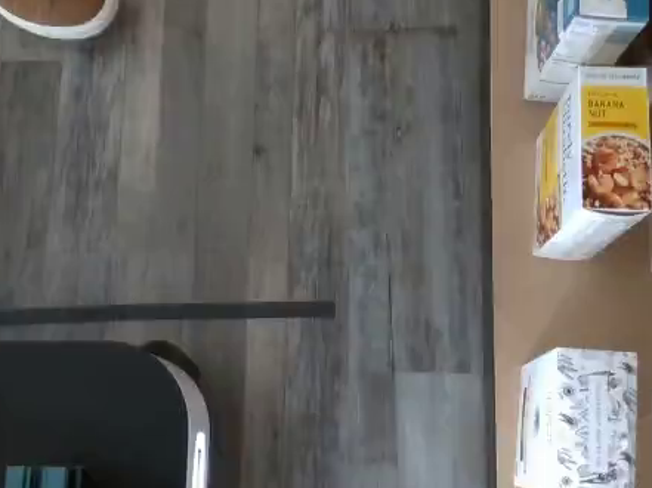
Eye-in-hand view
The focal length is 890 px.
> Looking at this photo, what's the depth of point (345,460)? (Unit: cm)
That's 99.7 centimetres.
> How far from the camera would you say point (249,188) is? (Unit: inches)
Its depth is about 41.9 inches.
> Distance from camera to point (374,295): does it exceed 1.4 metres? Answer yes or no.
no
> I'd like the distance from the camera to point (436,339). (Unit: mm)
That's 1020 millimetres.
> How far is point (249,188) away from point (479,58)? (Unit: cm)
Around 32.3 centimetres.
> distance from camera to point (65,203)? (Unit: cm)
Its depth is about 107.2 centimetres.
